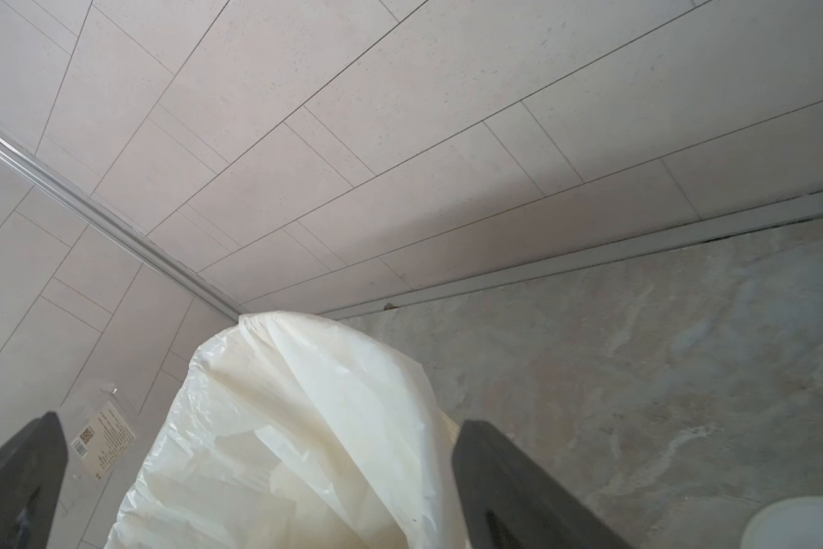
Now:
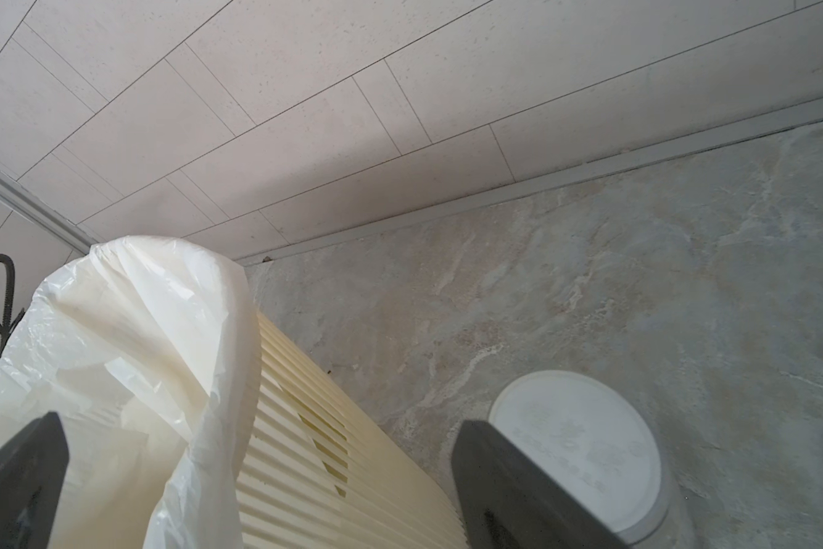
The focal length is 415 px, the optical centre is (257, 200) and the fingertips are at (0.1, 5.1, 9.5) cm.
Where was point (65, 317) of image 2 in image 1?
[218, 385]
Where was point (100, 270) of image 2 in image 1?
[249, 340]
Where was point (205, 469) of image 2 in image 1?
out of view
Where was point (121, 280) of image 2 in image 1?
[270, 350]
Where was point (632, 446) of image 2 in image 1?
out of view
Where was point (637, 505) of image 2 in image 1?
out of view
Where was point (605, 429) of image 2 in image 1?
out of view
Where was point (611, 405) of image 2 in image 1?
out of view
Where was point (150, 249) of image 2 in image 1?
[305, 329]
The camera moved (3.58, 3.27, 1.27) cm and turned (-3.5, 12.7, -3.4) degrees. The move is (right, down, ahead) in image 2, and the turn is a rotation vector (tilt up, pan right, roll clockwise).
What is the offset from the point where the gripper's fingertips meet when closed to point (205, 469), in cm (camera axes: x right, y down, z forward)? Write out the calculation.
Match in image 1: out of view, so can't triangulate
Depth by eye ≈ 13.3 cm
Right of the camera ≈ -1.7 cm
Down from the camera ≈ 8.0 cm
Offset = (right, down, depth) - fingertips = (-1.7, 8.0, 13.3) - (0.1, 5.1, 9.5) = (-1.8, 2.9, 3.8) cm
Is that point where the fingertips would close? no
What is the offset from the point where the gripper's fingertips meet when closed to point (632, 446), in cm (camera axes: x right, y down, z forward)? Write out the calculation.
Match in image 1: out of view, so can't triangulate
Depth by eye ≈ 17.2 cm
Right of the camera ≈ 15.6 cm
Down from the camera ≈ 9.5 cm
Offset = (right, down, depth) - fingertips = (15.6, 9.5, 17.2) - (0.1, 5.1, 9.5) = (15.5, 4.4, 7.7) cm
Is that point where the fingertips would close? no
